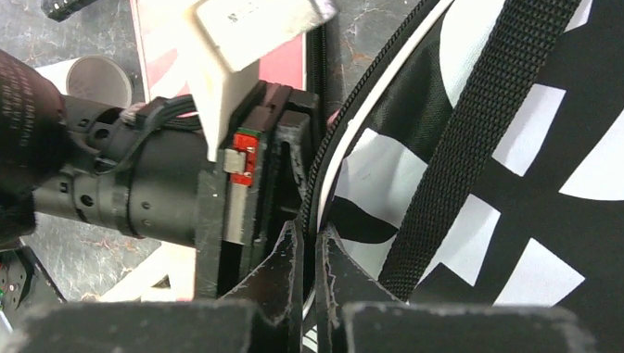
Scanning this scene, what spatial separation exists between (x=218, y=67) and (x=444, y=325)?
11.3cm

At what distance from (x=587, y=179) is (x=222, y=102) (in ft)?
0.600

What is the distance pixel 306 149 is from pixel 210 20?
0.059 metres

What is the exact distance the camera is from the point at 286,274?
3.66 inches

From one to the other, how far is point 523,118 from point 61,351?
0.741 ft

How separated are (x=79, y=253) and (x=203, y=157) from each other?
15.40 inches

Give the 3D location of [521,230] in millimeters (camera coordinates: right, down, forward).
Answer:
(113, 29, 214)

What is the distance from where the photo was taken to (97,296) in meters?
0.448

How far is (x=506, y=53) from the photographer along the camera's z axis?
0.658 ft

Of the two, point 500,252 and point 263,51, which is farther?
point 500,252

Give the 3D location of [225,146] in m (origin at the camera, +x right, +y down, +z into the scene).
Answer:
(-0.030, -0.010, 0.140)

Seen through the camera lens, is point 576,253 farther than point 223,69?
Yes

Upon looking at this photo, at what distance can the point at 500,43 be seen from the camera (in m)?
0.201

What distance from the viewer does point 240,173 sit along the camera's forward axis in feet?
0.466

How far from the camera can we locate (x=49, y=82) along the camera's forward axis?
153 millimetres

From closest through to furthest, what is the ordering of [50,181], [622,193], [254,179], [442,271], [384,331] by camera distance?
[384,331]
[254,179]
[50,181]
[622,193]
[442,271]

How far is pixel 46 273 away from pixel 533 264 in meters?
0.563

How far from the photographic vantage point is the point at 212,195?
14.7 cm

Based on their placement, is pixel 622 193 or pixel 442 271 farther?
pixel 442 271

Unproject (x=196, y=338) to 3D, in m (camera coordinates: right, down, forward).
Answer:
(-0.009, 0.013, 0.032)

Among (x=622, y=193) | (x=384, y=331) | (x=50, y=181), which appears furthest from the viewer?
(x=622, y=193)

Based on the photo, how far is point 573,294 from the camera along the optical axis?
7.96 inches

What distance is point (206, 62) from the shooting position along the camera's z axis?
126 millimetres
